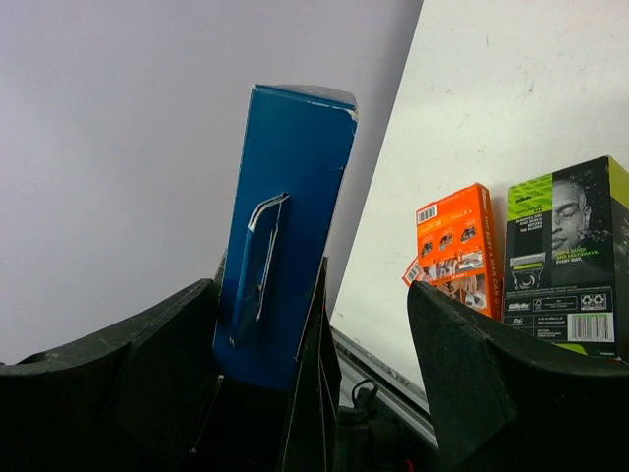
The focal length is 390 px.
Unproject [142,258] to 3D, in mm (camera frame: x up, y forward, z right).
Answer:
(-37, 615, -270)

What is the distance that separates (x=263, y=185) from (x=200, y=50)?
583 mm

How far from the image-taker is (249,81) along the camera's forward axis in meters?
0.65

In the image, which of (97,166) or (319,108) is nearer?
(319,108)

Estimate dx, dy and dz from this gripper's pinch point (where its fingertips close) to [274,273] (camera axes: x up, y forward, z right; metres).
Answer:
(0.005, -0.014, -0.010)

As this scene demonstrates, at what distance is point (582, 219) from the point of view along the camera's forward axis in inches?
13.29

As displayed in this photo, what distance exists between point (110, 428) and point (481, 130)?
573mm

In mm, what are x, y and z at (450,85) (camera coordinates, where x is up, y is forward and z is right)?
(240, 618, 222)

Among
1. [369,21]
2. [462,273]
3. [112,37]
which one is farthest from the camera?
[369,21]

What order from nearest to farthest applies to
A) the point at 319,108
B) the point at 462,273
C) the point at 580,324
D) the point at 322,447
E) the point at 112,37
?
the point at 319,108
the point at 322,447
the point at 580,324
the point at 462,273
the point at 112,37

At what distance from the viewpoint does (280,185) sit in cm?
12.4

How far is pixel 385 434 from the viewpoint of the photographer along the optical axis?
0.49 metres

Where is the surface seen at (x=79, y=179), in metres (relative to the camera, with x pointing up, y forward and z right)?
(0.081, 0.561, -0.342)

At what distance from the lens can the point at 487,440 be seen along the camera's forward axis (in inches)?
3.10

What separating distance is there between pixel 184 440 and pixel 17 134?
1.913ft

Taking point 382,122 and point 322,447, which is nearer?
point 322,447

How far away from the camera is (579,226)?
33.7cm

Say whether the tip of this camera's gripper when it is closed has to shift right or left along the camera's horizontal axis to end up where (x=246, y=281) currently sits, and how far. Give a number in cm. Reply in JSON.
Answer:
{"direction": "left", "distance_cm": 1.9}

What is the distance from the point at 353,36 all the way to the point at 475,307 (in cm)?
55.8

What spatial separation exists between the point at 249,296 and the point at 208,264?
556 mm

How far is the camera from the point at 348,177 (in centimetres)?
76.4

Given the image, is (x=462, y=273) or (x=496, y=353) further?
(x=462, y=273)

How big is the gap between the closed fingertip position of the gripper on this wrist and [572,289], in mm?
281

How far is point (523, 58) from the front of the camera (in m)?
0.51

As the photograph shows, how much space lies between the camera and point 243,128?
2.160ft

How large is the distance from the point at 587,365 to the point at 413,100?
27.27 inches

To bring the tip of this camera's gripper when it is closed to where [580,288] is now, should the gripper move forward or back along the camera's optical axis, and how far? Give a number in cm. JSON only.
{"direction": "forward", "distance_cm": 16.7}
